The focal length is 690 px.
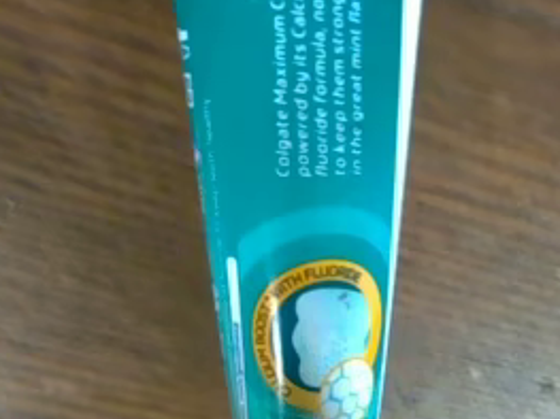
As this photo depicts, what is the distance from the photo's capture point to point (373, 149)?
62mm

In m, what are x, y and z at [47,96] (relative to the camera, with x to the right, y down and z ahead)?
(-0.027, -0.013, 0.085)

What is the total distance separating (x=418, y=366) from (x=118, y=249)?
0.044 m

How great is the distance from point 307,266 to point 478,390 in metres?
0.046

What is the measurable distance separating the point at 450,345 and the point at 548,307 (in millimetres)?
15

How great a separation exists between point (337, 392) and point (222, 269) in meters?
0.017

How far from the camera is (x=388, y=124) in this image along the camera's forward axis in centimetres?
6.1

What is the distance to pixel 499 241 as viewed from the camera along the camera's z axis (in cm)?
9.3

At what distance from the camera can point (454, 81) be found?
0.290 feet

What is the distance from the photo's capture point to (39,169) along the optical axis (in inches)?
3.39

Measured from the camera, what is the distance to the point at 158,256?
8.9 cm

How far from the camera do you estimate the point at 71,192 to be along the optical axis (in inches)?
3.42

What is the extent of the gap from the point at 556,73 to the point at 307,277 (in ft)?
0.157

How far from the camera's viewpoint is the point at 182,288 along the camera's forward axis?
0.090m

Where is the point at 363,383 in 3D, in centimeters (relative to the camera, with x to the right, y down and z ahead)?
(0.8, 1.8, 6.9)

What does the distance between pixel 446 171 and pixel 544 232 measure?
0.017 m

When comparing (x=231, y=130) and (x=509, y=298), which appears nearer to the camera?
(x=231, y=130)

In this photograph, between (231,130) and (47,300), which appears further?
(47,300)

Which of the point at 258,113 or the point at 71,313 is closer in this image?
the point at 258,113

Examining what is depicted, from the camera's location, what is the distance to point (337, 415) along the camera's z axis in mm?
69

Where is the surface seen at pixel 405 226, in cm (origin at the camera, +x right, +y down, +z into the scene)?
(1.7, 0.2, 9.1)
